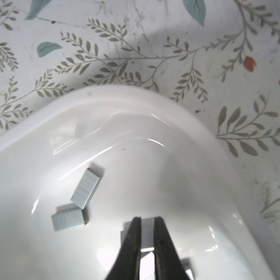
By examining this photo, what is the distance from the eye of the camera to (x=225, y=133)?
0.11 m

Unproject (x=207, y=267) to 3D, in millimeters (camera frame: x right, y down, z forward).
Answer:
(48, 85, 111)

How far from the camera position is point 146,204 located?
11.8 centimetres

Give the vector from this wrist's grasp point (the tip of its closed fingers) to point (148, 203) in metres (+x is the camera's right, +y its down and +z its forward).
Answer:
(0.003, -0.004, 0.023)

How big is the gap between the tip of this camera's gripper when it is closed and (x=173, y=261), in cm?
3.5

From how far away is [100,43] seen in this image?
0.419ft

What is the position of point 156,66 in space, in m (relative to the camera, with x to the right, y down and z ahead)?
(0.013, -0.054, 0.119)

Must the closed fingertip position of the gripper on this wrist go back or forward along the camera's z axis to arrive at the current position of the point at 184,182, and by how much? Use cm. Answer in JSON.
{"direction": "forward", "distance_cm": 1.7}

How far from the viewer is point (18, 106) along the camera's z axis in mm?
143

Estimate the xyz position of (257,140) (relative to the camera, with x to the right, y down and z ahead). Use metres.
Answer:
(0.084, 0.000, 0.107)

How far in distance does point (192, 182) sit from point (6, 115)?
0.547ft

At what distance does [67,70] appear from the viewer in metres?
0.13

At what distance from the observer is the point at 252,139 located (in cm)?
10.7

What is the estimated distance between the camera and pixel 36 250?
124 mm

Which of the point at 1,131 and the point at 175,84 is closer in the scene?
the point at 175,84

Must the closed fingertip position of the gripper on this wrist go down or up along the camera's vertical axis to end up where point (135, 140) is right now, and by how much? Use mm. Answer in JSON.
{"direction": "up", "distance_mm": 48}

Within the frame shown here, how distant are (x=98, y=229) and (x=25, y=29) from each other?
171 mm

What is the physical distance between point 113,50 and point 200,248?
15.4 cm

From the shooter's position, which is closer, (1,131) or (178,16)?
(178,16)

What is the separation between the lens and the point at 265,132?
10.5cm

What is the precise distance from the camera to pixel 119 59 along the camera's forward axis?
0.409ft

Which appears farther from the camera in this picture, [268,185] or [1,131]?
[1,131]

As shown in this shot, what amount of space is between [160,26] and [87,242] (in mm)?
168

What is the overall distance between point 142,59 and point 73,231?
5.46 inches

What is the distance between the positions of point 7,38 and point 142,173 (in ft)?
0.54
